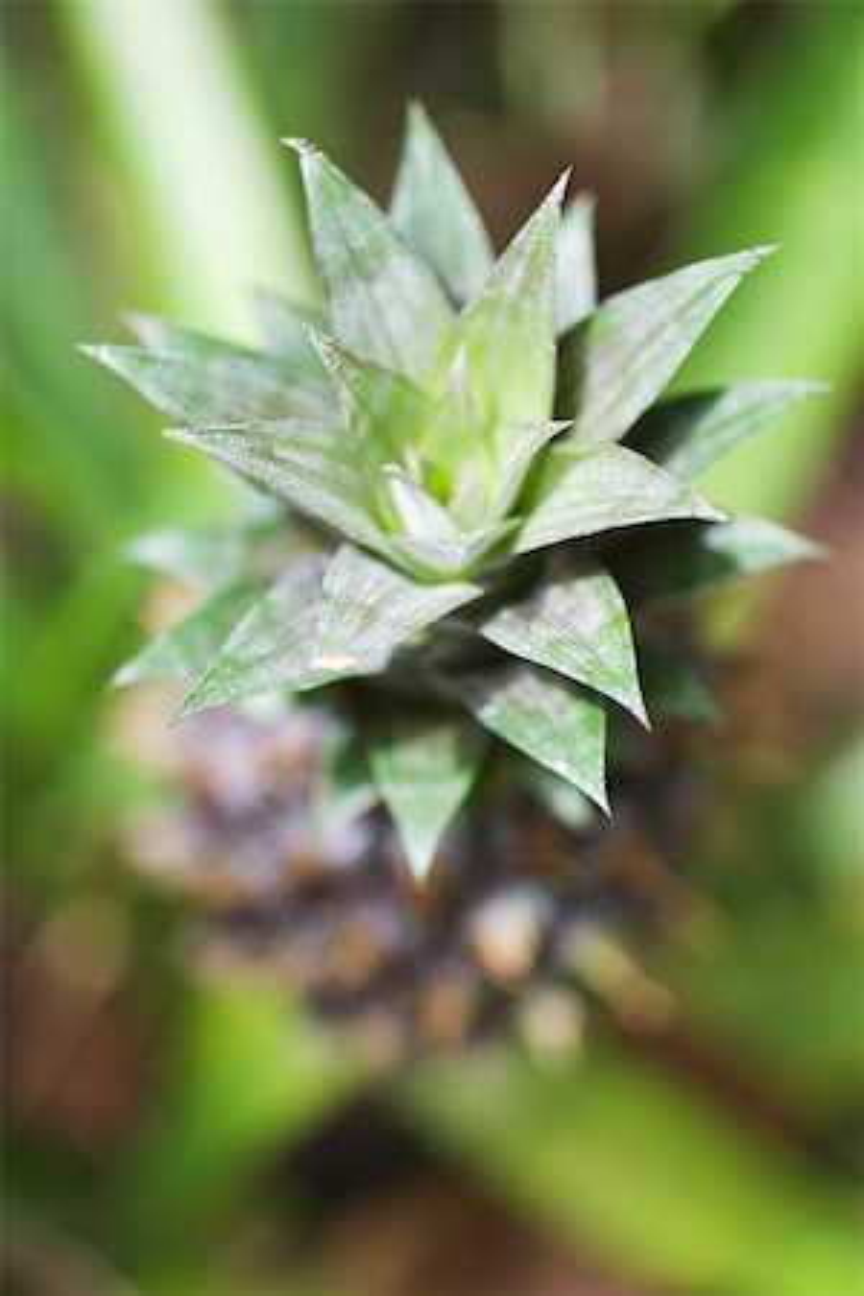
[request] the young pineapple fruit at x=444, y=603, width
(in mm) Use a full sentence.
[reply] A gripper closing on the young pineapple fruit at x=444, y=603 needs an opening of about 78 millimetres.
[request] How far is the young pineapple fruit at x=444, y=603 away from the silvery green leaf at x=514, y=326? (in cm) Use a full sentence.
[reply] From the young pineapple fruit at x=444, y=603 to the silvery green leaf at x=514, y=326 it is 3.2 centimetres.
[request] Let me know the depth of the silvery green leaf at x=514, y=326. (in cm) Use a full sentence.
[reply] The camera sees the silvery green leaf at x=514, y=326 at a depth of 31.0 centimetres.
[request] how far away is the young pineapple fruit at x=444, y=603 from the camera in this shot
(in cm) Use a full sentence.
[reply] The camera sees the young pineapple fruit at x=444, y=603 at a depth of 30.6 centimetres.
